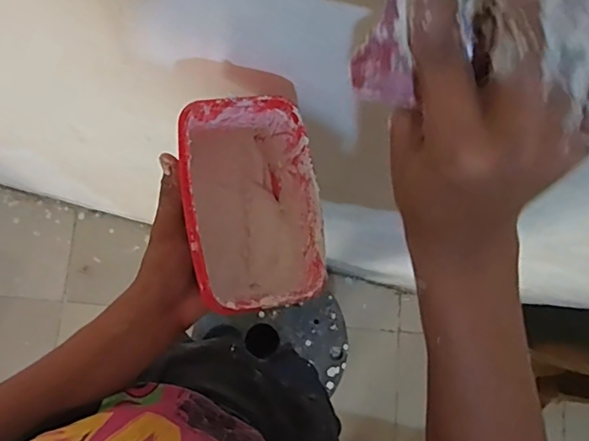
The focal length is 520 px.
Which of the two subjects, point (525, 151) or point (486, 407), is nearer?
point (525, 151)

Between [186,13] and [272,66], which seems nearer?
[186,13]

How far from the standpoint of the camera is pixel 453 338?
32.1cm

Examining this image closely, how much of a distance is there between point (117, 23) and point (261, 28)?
0.380 feet

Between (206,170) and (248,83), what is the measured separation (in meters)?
0.083

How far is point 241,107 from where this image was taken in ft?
1.314

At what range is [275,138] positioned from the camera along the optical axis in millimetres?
446

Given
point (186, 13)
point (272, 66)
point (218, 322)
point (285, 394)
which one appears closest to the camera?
point (186, 13)

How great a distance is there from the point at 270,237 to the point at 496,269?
19.5 centimetres

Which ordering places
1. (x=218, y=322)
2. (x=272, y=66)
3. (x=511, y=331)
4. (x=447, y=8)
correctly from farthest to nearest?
(x=218, y=322), (x=272, y=66), (x=511, y=331), (x=447, y=8)

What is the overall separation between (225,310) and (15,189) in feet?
5.793

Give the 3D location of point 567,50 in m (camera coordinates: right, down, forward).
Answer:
(0.099, -0.062, 0.198)

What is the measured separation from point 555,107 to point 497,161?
0.029m

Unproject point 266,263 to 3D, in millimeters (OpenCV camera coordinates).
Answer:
(-24, 36, 439)

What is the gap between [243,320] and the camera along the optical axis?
60.15 inches

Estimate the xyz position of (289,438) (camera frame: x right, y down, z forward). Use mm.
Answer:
(-6, 216, 525)

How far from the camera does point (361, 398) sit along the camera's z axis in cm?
155.1

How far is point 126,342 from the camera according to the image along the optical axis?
417 millimetres

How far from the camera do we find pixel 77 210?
184.1 centimetres

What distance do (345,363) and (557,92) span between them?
4.710ft

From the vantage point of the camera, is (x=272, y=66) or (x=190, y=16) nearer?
(x=190, y=16)

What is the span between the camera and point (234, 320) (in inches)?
59.79

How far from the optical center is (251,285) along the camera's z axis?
0.433 metres
